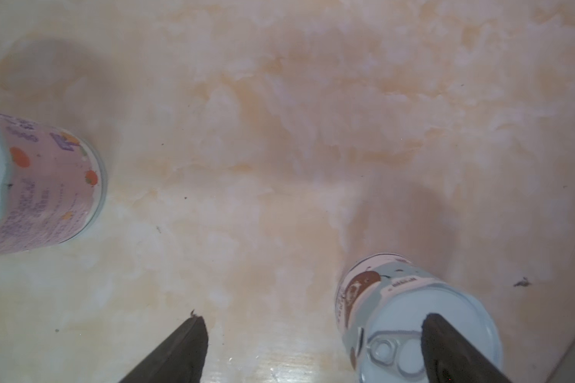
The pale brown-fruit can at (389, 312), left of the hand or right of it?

Right.

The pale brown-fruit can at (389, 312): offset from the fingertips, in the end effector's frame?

1.6 in right, 0.9 in down, 1.0 in forward.

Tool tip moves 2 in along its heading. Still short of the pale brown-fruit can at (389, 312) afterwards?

No.

